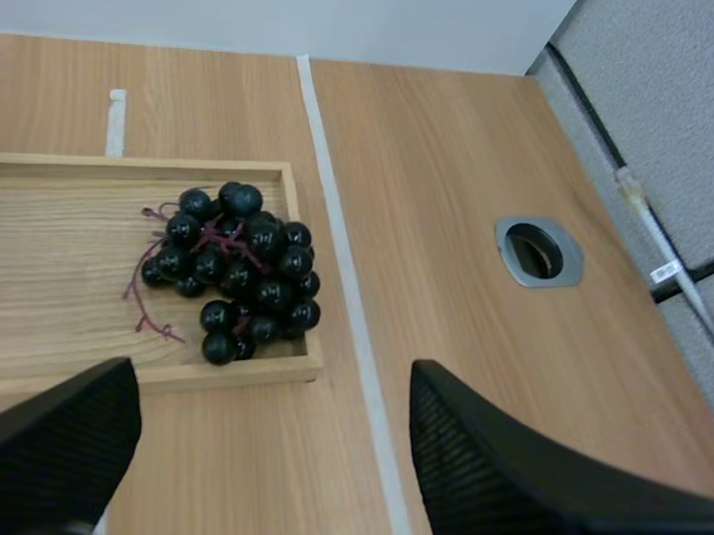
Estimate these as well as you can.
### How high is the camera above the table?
30.8 cm

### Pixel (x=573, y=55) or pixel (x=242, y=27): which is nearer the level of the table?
pixel (x=242, y=27)

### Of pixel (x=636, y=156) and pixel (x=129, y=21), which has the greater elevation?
pixel (x=636, y=156)

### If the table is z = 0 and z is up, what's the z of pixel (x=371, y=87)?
0.0 cm

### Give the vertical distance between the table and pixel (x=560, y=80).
2.8 cm

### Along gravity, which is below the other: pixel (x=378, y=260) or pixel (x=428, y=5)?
pixel (x=378, y=260)

